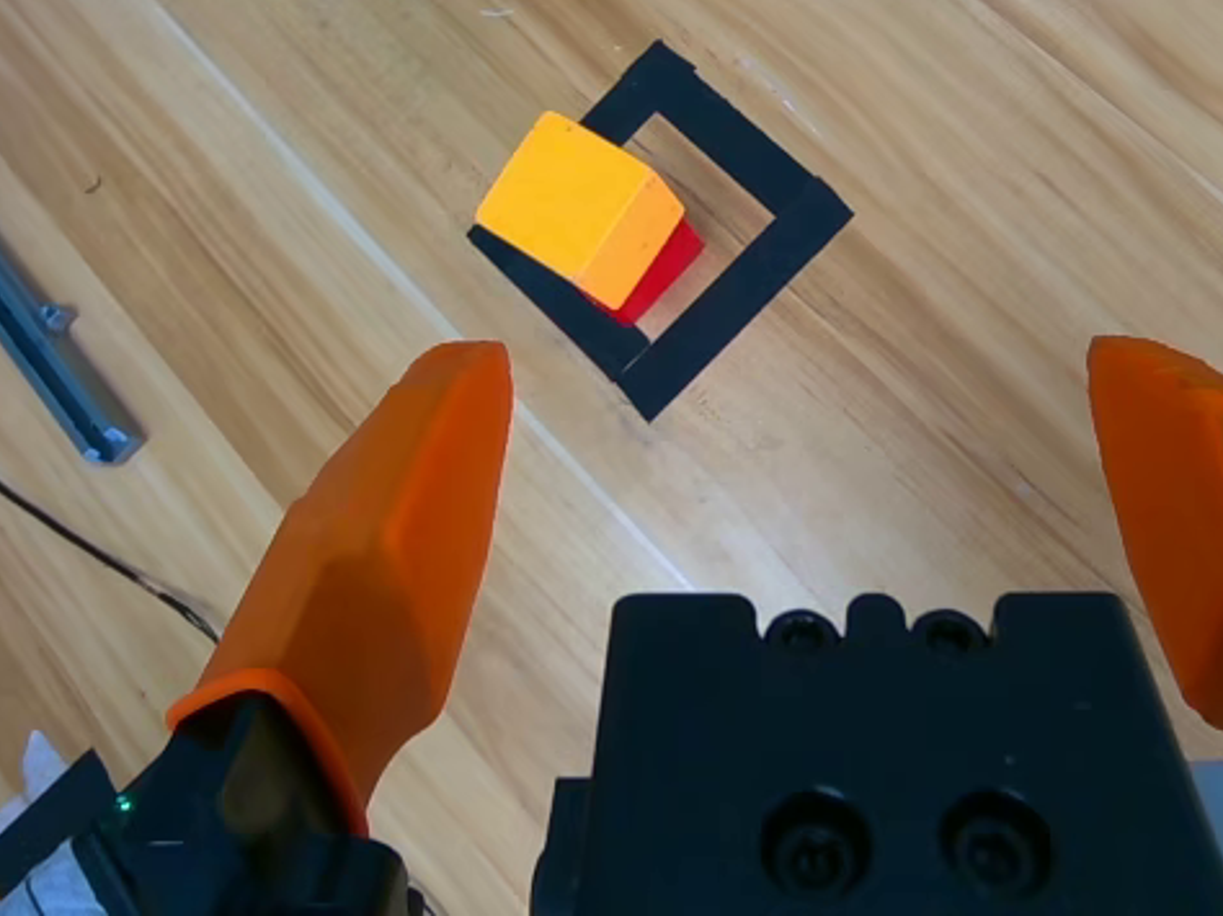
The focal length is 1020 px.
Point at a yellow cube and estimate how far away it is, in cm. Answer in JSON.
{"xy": [574, 199], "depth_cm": 28.4}
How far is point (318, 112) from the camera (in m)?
0.399
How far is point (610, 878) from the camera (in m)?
0.064
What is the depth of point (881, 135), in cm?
35.8
